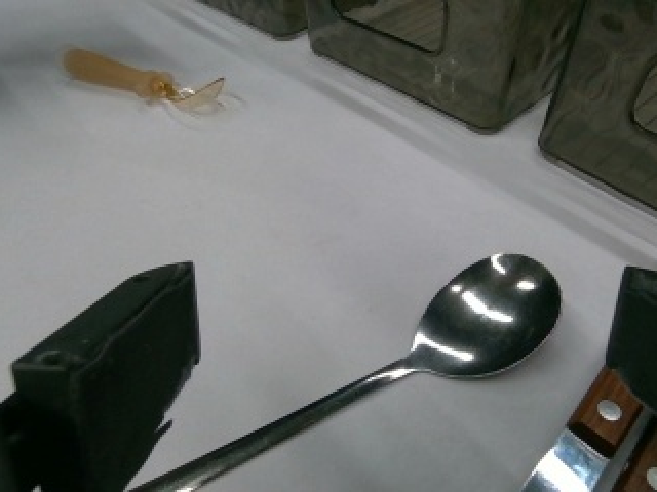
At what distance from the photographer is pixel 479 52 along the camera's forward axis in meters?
0.197

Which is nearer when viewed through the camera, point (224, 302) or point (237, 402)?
point (237, 402)

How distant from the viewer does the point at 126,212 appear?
0.212 metres

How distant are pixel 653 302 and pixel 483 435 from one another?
0.238 feet

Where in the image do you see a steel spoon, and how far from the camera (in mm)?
(491,312), 140 mm

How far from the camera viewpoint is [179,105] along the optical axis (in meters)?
0.271

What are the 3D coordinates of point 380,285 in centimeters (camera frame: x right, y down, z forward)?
(2.0, 1.5, 16.8)

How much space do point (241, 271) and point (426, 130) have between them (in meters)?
0.121

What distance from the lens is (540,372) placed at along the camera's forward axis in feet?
0.454

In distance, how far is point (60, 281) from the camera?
0.187 m

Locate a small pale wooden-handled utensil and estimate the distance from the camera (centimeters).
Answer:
(126, 74), 28.0 centimeters

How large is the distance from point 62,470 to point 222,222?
0.150m

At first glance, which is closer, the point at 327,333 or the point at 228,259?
the point at 327,333

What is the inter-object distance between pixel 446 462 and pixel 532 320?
0.050m

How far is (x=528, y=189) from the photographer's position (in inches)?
7.60

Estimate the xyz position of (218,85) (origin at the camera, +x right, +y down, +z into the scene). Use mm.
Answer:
(-65, -96, 270)

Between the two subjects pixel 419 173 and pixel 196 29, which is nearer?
pixel 419 173

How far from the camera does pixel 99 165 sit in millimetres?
240

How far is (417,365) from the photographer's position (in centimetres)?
14.4
